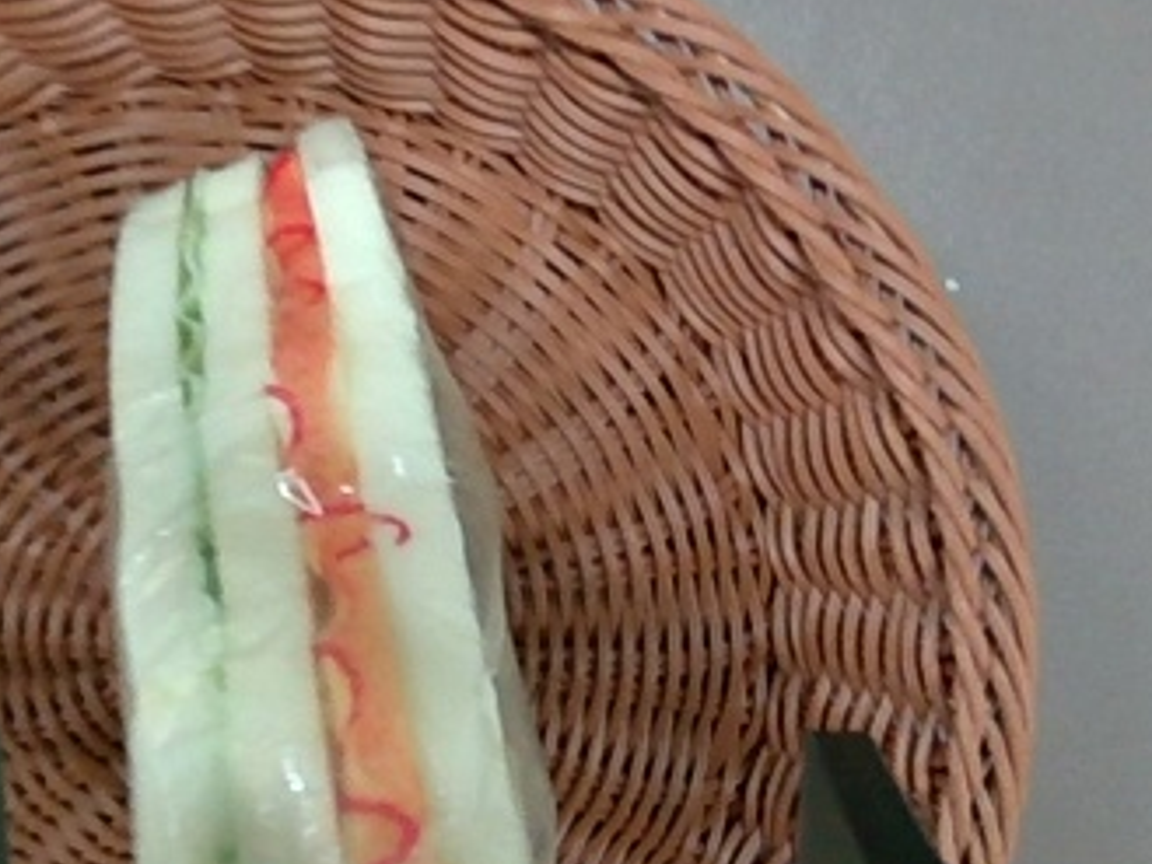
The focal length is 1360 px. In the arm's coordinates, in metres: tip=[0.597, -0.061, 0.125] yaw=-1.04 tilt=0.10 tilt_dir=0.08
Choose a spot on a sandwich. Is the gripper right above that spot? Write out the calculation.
Sandwich: at (299, 652)
Going straight down, the gripper lands at: (414, 724)
Error right in the image ≈ -0.015 m
Error up in the image ≈ 0.009 m
Image right, in the arm's axes = (cos(yaw), sin(yaw)) = (cos(-1.04), sin(-1.04)) = (0.506, -0.862)
Image up, in the arm's axes = (-sin(yaw), cos(yaw)) = (0.862, 0.506)
Move = error right × image right + error up × image up = -0.015 × (0.506, -0.862) + 0.009 × (0.862, 0.506) = (0.000, 0.017) m
New position = tip + move = (0.597, -0.061) + (0.000, 0.017) = (0.597, -0.044) m
Length of the move = √(0.000² + 0.017²) = 0.017 m
Lined up (within 0.02 m)? 0.017 < 0.02, so yes
